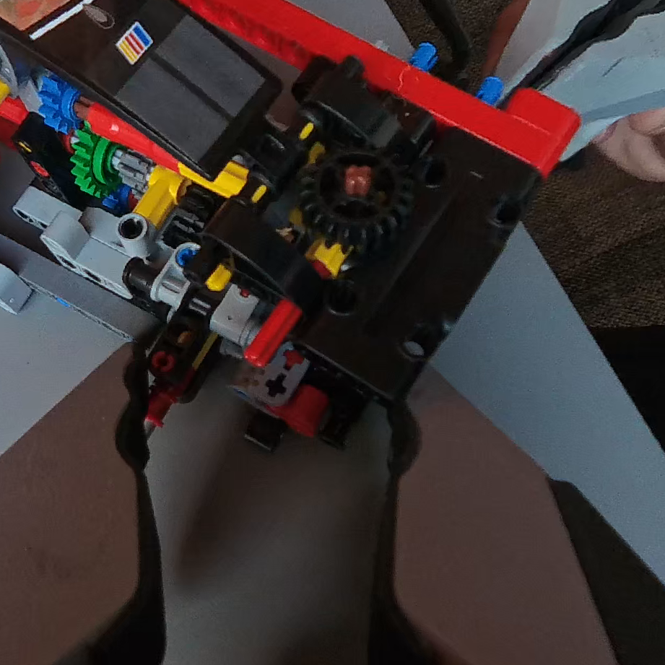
Of point (x=156, y=474) and point (x=370, y=278), the one sitting further away is point (x=156, y=474).
The camera's distance to point (x=612, y=416) comes out to 15.5 centimeters.
As far as I can tell, point (x=323, y=366) is 11.1 centimeters from the camera.
Point (x=141, y=577) and point (x=156, y=474) sit about 7.7 centimeters from each other.
